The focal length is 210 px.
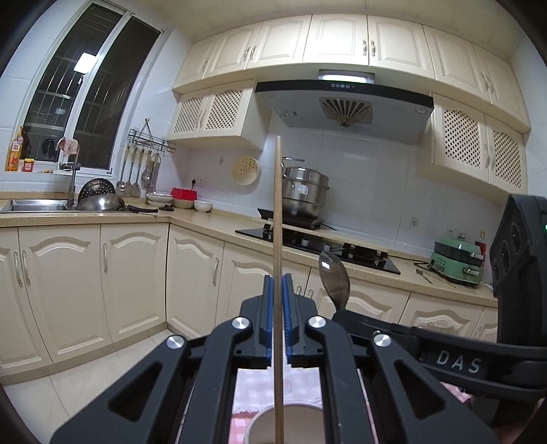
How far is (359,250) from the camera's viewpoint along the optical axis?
978mm

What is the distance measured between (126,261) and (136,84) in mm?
1337

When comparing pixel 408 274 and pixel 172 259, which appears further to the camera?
pixel 172 259

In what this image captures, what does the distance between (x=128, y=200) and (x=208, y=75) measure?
3.486ft

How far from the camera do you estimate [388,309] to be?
2.226 feet

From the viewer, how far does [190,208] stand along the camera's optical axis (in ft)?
5.393

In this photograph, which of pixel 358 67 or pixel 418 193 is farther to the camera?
pixel 418 193

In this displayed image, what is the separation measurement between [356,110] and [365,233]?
74.9cm

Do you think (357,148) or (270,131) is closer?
(357,148)

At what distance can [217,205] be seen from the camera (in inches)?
65.73

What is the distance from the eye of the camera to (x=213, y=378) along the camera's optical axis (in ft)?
0.165

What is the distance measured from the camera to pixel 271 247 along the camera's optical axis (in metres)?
0.853

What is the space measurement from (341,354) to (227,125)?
55.95 inches

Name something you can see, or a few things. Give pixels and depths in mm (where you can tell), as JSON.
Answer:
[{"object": "spork", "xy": [333, 277], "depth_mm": 157}, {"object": "steel pot", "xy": [304, 194], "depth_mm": 1026}, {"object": "wooden chopstick", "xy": [279, 218], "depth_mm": 143}, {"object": "green cooker", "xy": [458, 263]}, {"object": "sink", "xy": [34, 204]}, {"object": "round paper cup", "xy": [256, 424]}]

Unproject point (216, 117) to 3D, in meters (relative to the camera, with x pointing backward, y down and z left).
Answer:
(-1.277, -0.775, 0.413)

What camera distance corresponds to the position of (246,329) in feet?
0.248

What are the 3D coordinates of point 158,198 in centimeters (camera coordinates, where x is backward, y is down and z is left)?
(-138.4, -22.4, 86.8)

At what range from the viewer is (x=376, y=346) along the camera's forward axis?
61 mm
